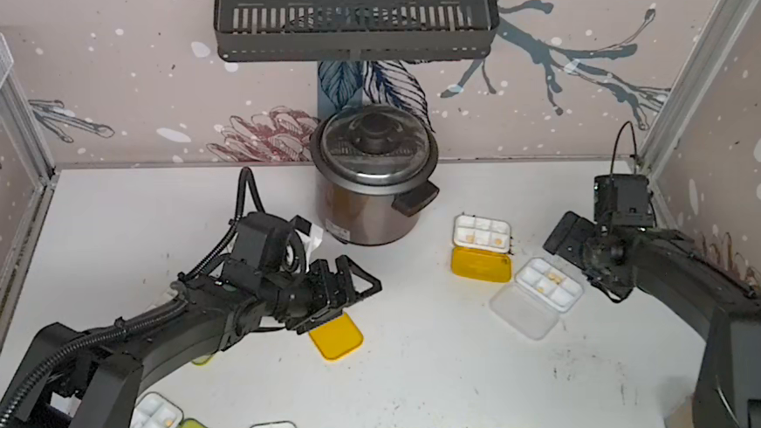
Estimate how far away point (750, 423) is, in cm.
49.9
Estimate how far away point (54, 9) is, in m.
1.026
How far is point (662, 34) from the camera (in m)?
1.070
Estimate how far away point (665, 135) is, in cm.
120.5
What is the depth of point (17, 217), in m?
1.212
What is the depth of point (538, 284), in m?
1.053
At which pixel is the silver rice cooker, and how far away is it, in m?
(373, 162), 0.983 m
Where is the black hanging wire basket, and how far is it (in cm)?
(450, 12), 95.8 cm
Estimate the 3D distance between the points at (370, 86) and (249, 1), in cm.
29.9
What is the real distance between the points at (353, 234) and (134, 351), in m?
0.581
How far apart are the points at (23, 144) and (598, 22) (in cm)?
105.6
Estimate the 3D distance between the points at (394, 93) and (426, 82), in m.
0.062
